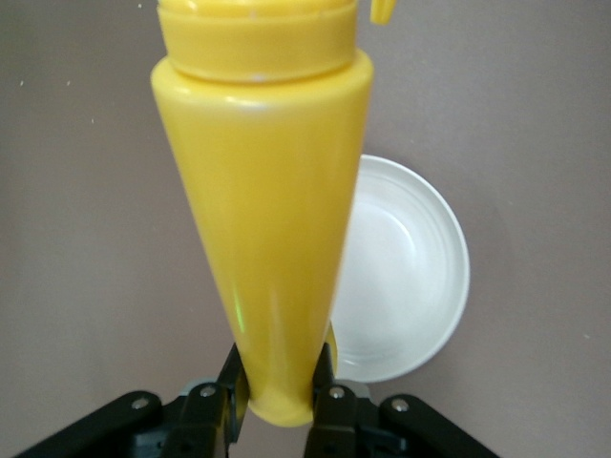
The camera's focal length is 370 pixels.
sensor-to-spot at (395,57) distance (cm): 33.6
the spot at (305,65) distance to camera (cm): 6.3
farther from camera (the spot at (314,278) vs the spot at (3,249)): spot at (3,249)
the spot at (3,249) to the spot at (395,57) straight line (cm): 52.9
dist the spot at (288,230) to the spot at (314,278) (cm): 1.9
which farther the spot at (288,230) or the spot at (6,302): spot at (6,302)
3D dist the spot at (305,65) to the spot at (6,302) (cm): 58.0
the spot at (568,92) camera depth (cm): 29.8
